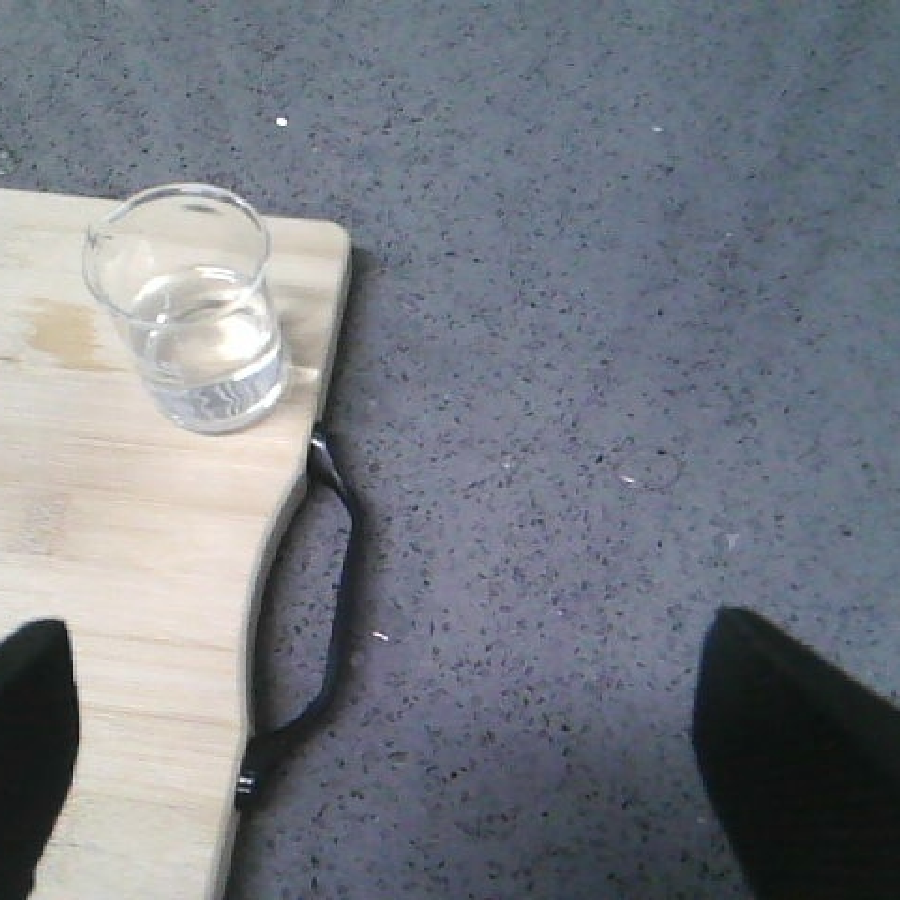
How deep is the black handle located at x=345, y=612 relative to the fingertips, in the gripper's pointing direction? In mm, please. Roughly is fine. Number only. 130
Determine the left-right offset of the black handle located at x=345, y=612 from the fingertips. In mm, please. Roughly is fine. left: 15
